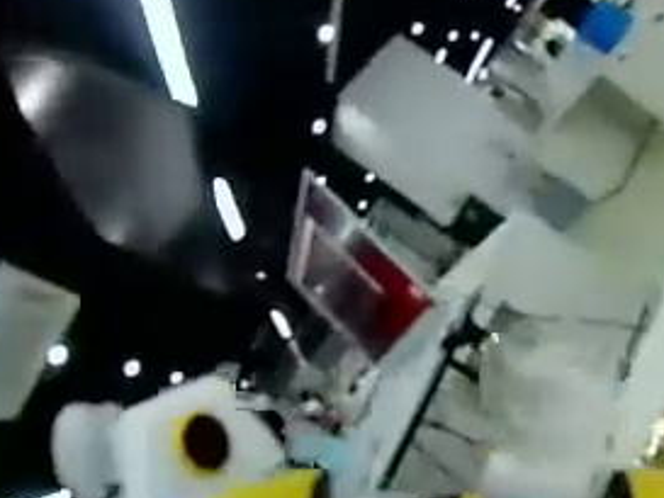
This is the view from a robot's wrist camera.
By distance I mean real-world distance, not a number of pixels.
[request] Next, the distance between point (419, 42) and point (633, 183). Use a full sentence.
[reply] In the real scene, point (419, 42) and point (633, 183) are separated by 9.4 feet, point to point.
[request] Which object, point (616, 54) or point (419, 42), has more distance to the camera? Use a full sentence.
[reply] As for point (616, 54) and point (419, 42), the farther away is point (419, 42).
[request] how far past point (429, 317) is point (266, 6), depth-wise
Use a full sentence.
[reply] Relative to point (429, 317), point (266, 6) is further back by 8.6 feet.
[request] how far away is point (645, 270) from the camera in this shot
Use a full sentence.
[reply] The estimated depth of point (645, 270) from the camera is 7.0 feet.
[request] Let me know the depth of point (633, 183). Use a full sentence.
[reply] From the viewpoint of this photo, point (633, 183) is 10.1 feet away.
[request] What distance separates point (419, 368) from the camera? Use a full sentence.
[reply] The z-distance from the camera to point (419, 368) is 1.9 feet.
